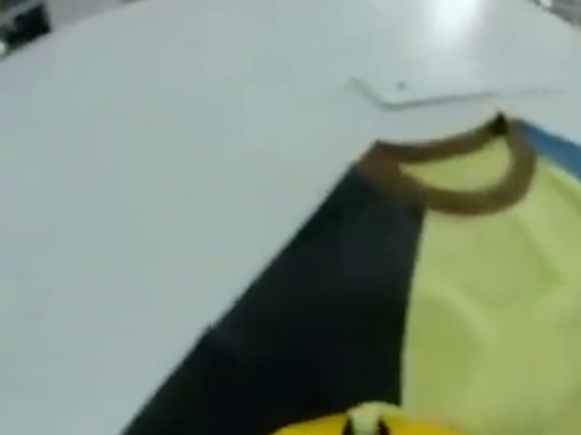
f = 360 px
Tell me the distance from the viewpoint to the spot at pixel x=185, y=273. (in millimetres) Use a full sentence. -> The estimated depth of the spot at pixel x=185, y=273 from the camera is 181 millimetres.
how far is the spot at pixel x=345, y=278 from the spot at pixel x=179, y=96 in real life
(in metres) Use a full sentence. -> Measured point to point, the spot at pixel x=179, y=96 and the spot at pixel x=345, y=278 are 0.226 metres apart.
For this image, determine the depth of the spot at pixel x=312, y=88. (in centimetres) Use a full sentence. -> The distance between the lens and the spot at pixel x=312, y=88 is 29.6 centimetres.
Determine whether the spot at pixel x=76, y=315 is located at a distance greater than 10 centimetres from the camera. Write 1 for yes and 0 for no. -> 1
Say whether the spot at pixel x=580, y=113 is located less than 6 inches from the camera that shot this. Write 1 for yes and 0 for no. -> 0
